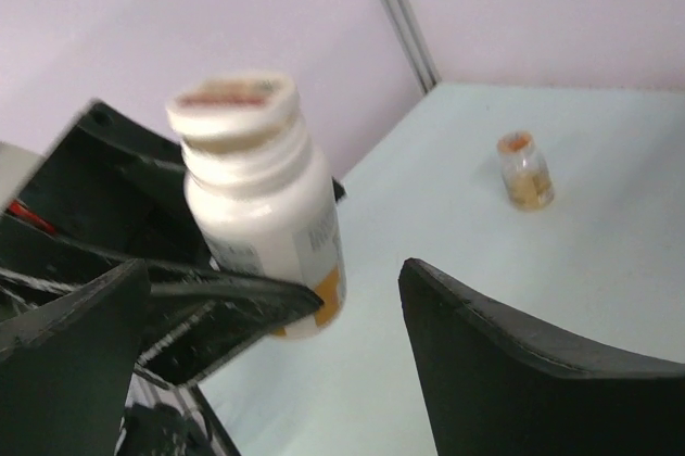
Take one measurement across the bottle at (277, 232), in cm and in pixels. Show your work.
Actual size: about 9.5 cm
Opposite edges: (214, 78), (318, 330)
Apparent size = sqrt((318 - 214)^2 + (330 - 78)^2) = 273 px
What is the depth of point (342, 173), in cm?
91.1
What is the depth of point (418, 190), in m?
0.723
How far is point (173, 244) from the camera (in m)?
0.228
